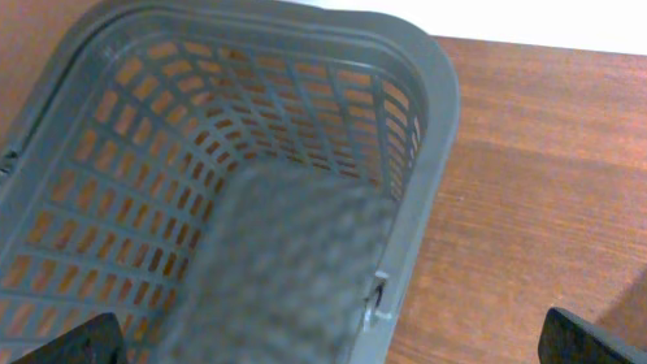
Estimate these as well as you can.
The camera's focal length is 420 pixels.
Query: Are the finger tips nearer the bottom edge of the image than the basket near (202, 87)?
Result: yes
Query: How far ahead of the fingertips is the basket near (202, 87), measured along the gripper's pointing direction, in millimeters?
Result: 342
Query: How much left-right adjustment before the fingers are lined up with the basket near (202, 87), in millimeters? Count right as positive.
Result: -129
